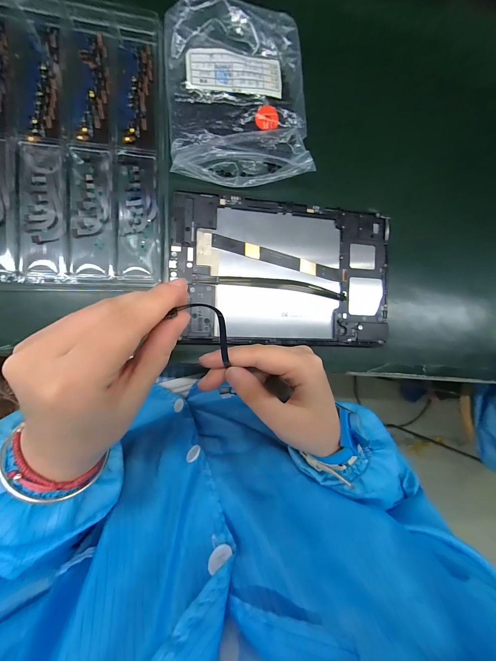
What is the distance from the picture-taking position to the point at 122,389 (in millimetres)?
138

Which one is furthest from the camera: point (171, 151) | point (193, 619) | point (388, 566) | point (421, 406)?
point (421, 406)

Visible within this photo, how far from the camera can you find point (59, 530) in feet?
0.563

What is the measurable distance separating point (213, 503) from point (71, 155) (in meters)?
0.344

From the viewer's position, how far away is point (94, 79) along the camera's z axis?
0.267 m

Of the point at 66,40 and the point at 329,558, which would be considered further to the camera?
the point at 66,40

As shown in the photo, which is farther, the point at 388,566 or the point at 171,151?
the point at 171,151

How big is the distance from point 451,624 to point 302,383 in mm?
165

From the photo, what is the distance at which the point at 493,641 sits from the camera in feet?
0.495

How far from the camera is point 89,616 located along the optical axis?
158 millimetres

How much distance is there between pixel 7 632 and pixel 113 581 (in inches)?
2.71

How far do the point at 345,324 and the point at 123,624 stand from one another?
0.956ft

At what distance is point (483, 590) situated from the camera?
186 millimetres

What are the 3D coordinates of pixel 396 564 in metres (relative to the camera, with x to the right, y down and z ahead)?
(0.106, 0.167, 0.194)

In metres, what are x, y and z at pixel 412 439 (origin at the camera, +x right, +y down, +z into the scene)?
(0.730, 0.481, 1.205)

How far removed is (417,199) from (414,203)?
0.010m

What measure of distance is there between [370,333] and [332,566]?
0.211 metres

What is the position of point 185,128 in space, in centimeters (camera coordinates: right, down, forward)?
(-6.4, -20.5, 27.7)

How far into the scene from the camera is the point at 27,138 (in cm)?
25.1

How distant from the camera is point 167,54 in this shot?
0.909 ft

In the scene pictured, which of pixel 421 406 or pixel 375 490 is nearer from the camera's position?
pixel 375 490

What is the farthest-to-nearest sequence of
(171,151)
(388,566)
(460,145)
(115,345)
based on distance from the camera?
(460,145), (171,151), (388,566), (115,345)

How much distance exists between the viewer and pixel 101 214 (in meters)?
0.263
